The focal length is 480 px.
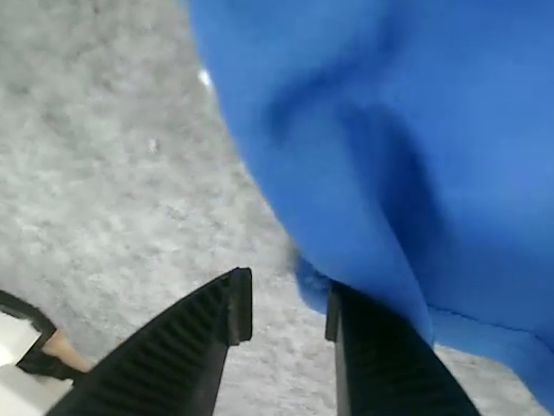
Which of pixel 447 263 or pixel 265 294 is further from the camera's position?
pixel 265 294

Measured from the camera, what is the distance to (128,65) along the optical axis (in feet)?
0.352

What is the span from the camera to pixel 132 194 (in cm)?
13.5

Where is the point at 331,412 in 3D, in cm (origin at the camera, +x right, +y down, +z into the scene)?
(2.0, 7.5, 17.8)

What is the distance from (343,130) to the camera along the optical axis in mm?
98

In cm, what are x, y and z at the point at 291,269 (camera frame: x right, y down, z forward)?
(0.4, 1.7, 13.3)

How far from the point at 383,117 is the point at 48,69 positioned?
8.0 cm

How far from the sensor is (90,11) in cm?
10.1

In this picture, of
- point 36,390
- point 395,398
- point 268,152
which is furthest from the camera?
point 36,390

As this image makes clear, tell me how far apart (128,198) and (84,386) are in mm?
62

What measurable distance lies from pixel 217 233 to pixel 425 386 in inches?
2.72

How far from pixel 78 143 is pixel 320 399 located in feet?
0.393

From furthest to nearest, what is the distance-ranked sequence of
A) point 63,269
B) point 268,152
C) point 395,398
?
point 63,269
point 268,152
point 395,398

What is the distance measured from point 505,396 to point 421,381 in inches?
2.73

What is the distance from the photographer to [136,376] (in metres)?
0.090

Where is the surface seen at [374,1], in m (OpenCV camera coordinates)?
(0.017, -0.035, 0.081)

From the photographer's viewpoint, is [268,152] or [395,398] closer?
[395,398]

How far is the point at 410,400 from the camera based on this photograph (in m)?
0.083

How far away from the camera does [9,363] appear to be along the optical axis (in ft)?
0.683

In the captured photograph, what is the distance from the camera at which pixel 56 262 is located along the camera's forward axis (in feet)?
0.566

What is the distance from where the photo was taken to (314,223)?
0.375 ft

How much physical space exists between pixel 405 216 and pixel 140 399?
66 millimetres

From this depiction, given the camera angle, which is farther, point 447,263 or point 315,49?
point 447,263
